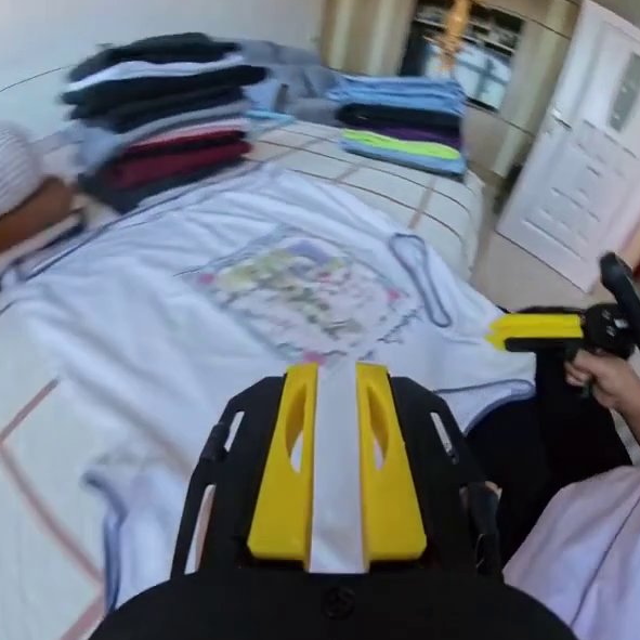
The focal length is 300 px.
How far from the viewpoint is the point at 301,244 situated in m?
0.535

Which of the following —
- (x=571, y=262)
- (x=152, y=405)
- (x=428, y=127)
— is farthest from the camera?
(x=571, y=262)

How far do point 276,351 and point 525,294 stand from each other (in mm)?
2434

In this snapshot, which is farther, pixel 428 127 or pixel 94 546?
pixel 428 127

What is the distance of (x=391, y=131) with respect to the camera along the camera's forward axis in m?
1.015

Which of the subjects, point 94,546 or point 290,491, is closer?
point 290,491

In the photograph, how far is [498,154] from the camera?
354.6 cm

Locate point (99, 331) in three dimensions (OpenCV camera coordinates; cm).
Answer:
(-30.3, 0.5, 35.5)

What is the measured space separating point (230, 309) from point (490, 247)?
2.771 meters

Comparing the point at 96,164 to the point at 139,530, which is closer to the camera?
the point at 139,530

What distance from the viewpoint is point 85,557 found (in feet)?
0.551

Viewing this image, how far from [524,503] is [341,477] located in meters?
0.272

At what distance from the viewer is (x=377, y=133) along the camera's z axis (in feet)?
3.403

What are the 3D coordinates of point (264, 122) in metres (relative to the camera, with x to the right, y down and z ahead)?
(-0.262, -0.961, 1.314)

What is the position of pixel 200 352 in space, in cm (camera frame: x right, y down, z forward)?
(-14.3, 3.6, 34.9)

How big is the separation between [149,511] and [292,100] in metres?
3.388

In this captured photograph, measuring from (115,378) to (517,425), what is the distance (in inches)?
22.45

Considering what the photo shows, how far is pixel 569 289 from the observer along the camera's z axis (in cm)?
239.1

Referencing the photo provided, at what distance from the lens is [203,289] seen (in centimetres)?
42.6

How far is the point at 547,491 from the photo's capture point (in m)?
0.316

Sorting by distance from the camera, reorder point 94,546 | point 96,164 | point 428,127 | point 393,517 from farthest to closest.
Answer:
point 428,127 → point 96,164 → point 94,546 → point 393,517

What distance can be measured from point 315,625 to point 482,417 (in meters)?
0.475

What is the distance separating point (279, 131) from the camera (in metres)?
1.213
